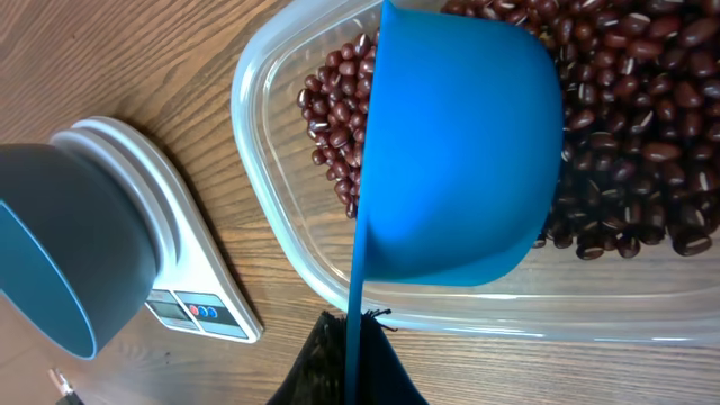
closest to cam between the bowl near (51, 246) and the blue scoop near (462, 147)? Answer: The blue scoop.
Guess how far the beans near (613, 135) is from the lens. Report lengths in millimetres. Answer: 108 mm.
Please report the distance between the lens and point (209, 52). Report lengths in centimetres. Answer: 22.0 cm.
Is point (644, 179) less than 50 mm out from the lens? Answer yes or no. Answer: No.
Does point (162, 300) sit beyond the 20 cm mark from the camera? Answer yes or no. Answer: Yes.
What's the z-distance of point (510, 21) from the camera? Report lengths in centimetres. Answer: 11.4 cm.
